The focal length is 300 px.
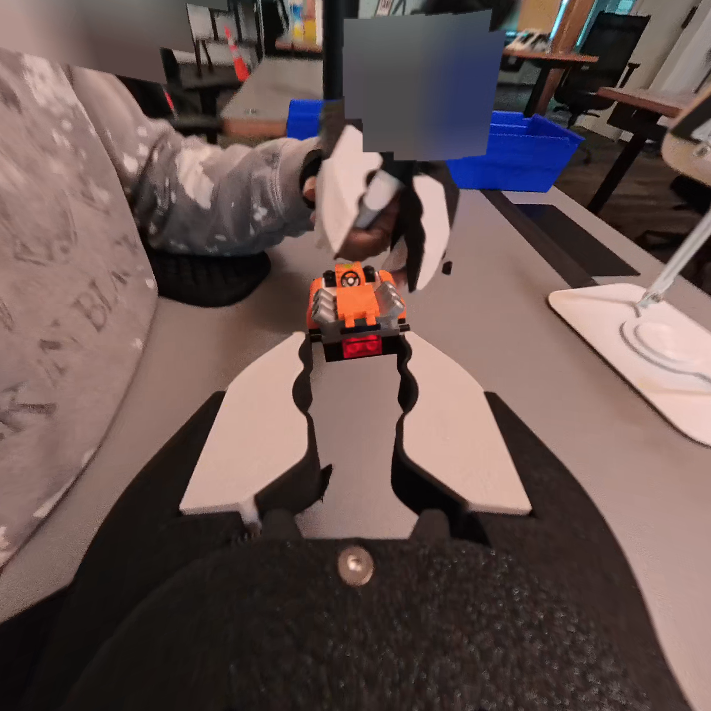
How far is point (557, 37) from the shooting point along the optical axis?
10.512ft

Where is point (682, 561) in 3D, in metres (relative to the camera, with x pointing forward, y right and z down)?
(0.206, 0.226, 0.142)

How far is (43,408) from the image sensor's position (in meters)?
0.19

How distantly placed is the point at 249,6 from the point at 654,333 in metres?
5.86

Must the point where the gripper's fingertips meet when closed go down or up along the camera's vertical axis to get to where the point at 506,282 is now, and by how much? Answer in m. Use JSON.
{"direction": "up", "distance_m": 0.094}

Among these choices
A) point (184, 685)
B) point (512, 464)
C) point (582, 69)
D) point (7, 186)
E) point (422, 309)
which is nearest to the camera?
point (184, 685)

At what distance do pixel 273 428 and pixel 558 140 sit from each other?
775 millimetres

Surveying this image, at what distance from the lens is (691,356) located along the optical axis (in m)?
0.33

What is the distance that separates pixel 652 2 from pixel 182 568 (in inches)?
261.01

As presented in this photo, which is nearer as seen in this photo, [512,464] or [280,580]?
[280,580]

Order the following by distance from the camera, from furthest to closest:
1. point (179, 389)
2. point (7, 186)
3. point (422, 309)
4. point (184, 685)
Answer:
point (422, 309)
point (179, 389)
point (7, 186)
point (184, 685)

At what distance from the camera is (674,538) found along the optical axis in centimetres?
21.6

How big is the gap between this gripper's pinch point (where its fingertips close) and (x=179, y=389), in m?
0.21

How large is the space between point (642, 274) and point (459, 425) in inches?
22.64

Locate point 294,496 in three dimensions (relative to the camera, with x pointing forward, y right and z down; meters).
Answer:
(0.071, -0.015, 0.033)

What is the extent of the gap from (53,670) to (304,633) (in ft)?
0.12

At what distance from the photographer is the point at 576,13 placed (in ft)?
9.96

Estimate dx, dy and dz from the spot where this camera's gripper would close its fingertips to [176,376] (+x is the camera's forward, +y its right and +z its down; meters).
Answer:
(0.140, -0.170, 0.028)

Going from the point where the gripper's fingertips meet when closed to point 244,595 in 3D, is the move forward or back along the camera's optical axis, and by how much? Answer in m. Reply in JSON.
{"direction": "back", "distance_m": 0.098}

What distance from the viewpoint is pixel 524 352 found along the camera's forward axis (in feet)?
1.09

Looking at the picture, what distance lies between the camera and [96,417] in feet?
0.75

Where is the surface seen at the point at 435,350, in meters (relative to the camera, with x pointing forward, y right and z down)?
(0.113, 0.030, -0.002)

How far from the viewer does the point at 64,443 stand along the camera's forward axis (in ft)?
0.66

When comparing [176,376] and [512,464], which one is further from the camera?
[176,376]

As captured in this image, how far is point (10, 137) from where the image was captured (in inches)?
7.24

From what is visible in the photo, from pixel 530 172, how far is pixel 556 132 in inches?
4.90

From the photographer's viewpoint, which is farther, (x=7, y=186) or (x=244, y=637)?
(x=7, y=186)
